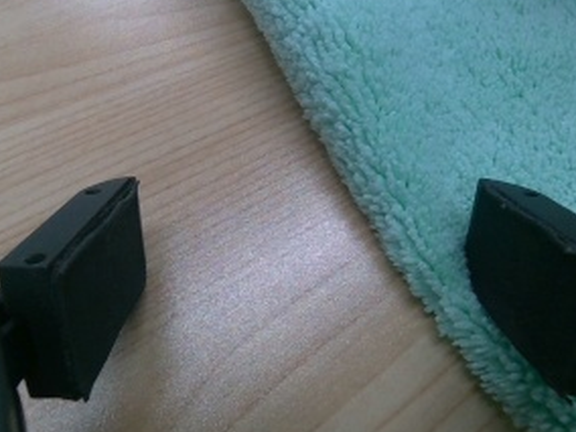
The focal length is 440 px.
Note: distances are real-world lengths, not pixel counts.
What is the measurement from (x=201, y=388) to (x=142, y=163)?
2.31 inches

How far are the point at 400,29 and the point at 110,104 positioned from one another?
0.276 ft

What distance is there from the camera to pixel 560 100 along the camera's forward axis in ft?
0.39

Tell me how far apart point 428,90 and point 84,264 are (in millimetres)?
91

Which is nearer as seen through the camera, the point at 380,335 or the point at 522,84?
the point at 380,335

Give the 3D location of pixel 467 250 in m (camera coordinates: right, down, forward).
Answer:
(0.038, 0.007, 0.093)

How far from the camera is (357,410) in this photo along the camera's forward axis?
0.302 ft

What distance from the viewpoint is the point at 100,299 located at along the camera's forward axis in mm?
71

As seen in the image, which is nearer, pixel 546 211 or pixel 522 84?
pixel 546 211

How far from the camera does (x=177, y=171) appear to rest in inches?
4.51

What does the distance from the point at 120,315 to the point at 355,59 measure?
80 mm

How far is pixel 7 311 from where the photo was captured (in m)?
0.06

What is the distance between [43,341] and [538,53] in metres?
0.14

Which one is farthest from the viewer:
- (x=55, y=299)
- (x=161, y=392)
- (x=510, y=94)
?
(x=510, y=94)

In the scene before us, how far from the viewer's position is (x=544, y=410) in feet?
0.26

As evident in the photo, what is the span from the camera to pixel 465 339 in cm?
8.9

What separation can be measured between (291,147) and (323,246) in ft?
0.10

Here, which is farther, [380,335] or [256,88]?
[256,88]

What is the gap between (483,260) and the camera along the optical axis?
88 mm

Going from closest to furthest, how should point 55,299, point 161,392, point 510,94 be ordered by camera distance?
1. point 55,299
2. point 161,392
3. point 510,94

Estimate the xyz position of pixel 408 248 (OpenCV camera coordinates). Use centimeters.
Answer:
(2.5, 0.7, 9.4)

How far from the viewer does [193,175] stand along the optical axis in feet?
0.38

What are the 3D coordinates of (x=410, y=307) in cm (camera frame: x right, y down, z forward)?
(2.7, 2.0, 9.9)
